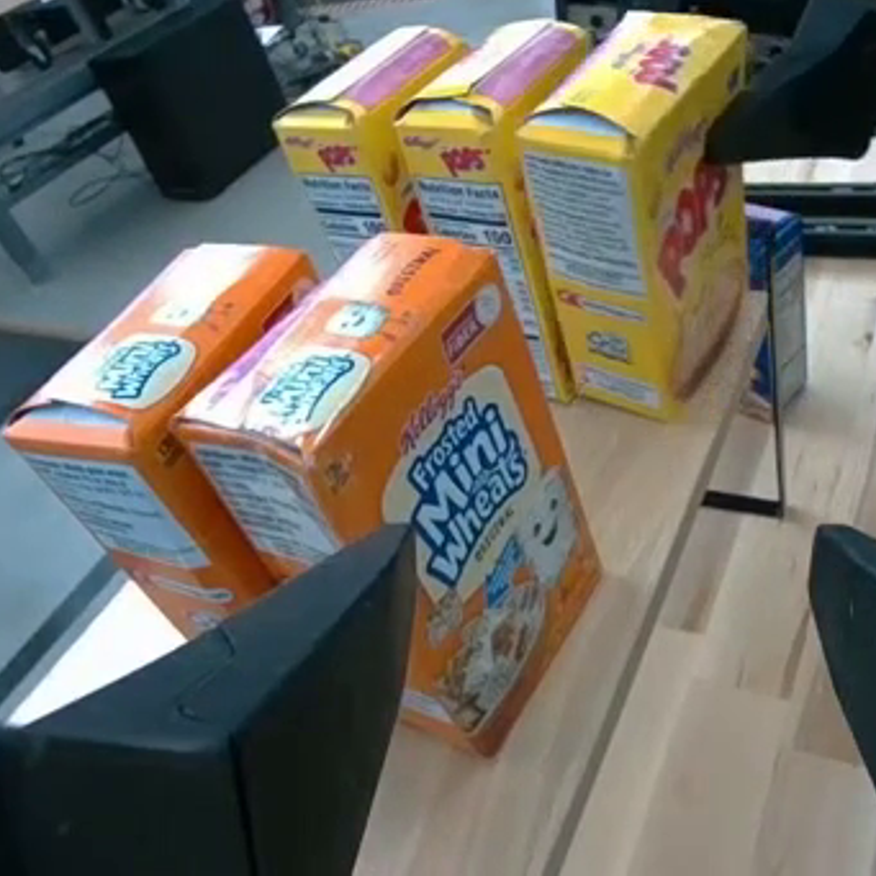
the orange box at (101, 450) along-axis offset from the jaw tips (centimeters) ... 6.3
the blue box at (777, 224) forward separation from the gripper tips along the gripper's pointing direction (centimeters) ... 34.9
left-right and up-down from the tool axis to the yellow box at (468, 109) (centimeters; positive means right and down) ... (-3.6, -5.8)
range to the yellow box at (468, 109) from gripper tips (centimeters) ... 19.4
